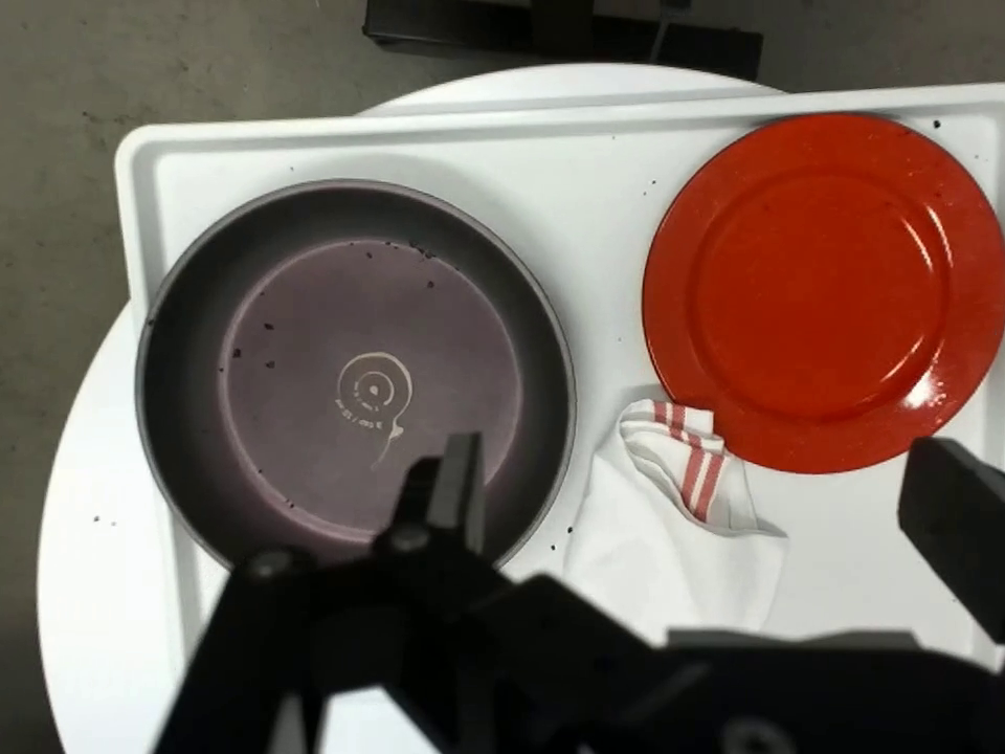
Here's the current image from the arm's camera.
[request] what depth is the white tray at
Use centimetres. Return JSON.
[reply] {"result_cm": 54.5}
[request] How wide is the red plate from the gripper's point of view, in centimetres? Return JSON.
[reply] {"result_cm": 26.0}
[request] What's the z-distance of the red plate from the camera, in centimetres? Return JSON.
[reply] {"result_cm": 56.8}
[request] Measure the white towel @ (680, 572) to the white tray @ (596, 116), straight line. Use centimetres. Return JSON.
[reply] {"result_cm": 35.2}
